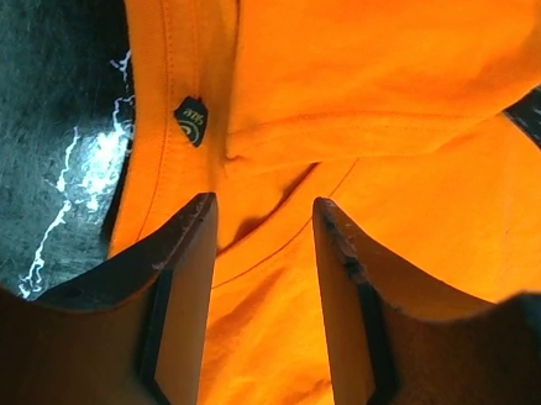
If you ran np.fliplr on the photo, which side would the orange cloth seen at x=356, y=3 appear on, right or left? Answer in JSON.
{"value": "left"}
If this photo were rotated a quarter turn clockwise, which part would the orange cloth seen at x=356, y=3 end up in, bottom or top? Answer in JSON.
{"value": "bottom"}
